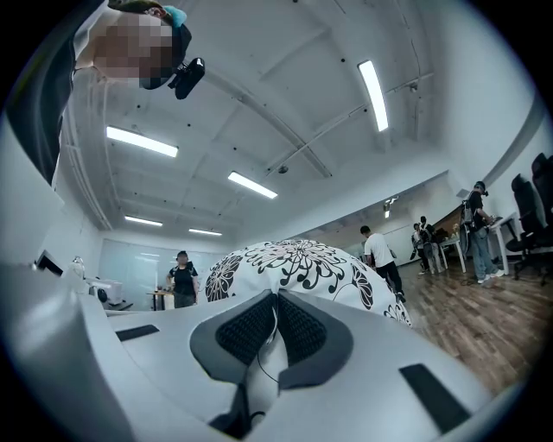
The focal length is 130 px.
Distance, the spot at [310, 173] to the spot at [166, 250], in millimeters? About 5783 millimeters.
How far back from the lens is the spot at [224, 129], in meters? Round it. About 2.07 meters.
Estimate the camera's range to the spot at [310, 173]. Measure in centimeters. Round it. About 354 centimeters.
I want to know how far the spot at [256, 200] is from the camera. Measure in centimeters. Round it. About 458 centimeters.
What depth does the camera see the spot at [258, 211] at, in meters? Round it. About 5.31 meters.
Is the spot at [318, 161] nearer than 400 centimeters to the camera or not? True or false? True.
